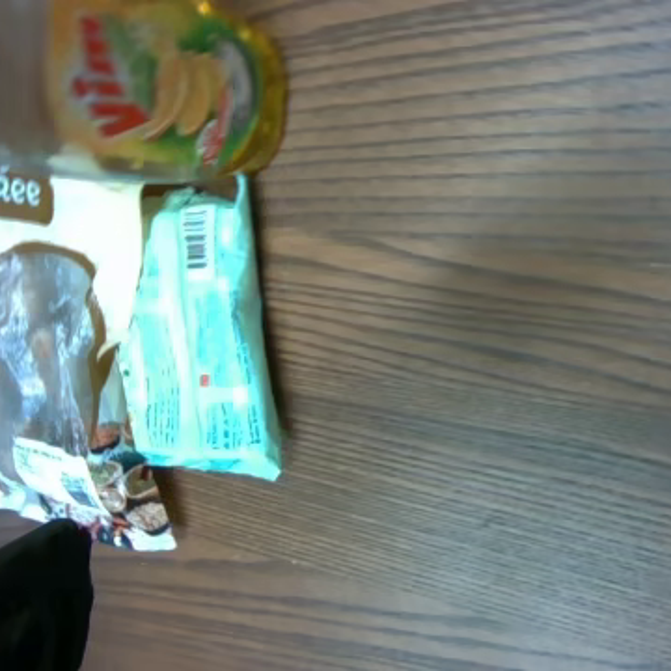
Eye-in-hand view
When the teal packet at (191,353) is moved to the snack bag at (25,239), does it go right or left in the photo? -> Left
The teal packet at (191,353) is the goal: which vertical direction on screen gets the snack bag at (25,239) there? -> Down
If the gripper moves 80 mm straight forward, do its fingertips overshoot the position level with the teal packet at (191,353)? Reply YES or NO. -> NO
